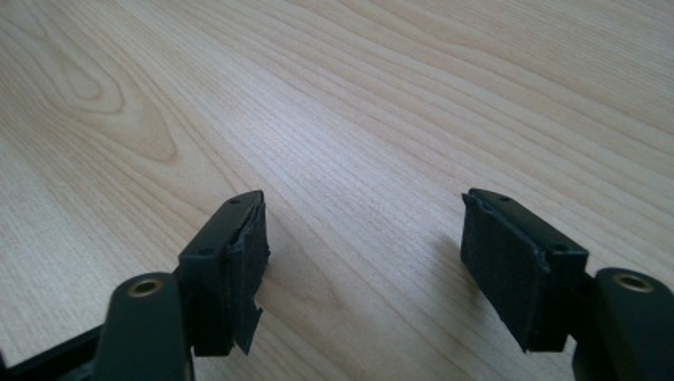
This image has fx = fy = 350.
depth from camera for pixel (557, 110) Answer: The camera's distance to pixel (557, 110) comes out to 14.4 centimetres.
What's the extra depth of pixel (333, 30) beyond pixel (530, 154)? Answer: Pixel (333, 30) sits deeper in the scene than pixel (530, 154), by 3.5 centimetres.
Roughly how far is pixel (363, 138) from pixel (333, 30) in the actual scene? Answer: The direct distance between pixel (363, 138) and pixel (333, 30) works out to 6.7 centimetres.
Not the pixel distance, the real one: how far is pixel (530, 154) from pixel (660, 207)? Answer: The actual distance between pixel (530, 154) and pixel (660, 207) is close to 4.6 centimetres.
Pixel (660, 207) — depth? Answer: Seen from the camera, pixel (660, 207) lies at a depth of 12.3 centimetres.
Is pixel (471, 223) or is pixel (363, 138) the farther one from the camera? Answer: Between pixel (363, 138) and pixel (471, 223), the one that lies farther from the camera is pixel (363, 138).
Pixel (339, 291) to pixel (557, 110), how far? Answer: Straight-line distance, pixel (339, 291) to pixel (557, 110): 11.9 centimetres.
